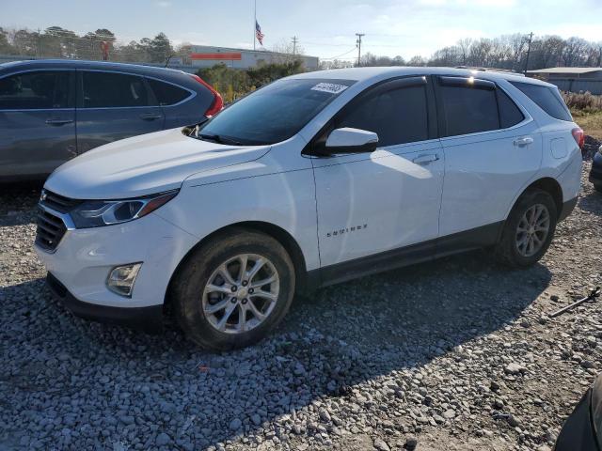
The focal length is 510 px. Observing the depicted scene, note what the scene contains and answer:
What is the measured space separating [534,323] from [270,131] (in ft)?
8.16

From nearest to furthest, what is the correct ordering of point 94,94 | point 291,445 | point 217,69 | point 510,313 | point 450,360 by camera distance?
point 291,445, point 450,360, point 510,313, point 94,94, point 217,69

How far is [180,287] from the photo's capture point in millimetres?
3014

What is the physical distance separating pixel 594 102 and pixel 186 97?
25969 millimetres

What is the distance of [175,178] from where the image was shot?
296 centimetres

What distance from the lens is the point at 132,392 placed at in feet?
9.46

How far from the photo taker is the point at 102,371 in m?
3.06

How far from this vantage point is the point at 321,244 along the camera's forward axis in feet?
11.4

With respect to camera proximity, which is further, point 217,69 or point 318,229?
point 217,69

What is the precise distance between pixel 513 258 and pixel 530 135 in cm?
114

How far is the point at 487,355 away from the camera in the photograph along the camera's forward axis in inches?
135

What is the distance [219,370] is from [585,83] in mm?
61714

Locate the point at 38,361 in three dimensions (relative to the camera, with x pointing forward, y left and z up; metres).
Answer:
(3.12, 1.62, -0.84)

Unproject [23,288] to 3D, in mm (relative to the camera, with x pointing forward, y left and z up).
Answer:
(4043, 2203, -505)

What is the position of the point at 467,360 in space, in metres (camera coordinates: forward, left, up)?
(3.36, -1.10, -0.89)

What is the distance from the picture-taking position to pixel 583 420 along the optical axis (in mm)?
1745

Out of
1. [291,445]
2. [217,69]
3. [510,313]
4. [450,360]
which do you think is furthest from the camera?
[217,69]

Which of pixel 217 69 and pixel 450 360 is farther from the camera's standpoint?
pixel 217 69

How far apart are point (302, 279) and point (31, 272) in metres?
2.49

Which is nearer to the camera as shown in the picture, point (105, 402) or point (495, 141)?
point (105, 402)

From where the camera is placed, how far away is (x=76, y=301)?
3018mm

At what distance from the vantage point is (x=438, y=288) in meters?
4.43

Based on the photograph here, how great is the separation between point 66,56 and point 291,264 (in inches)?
1245
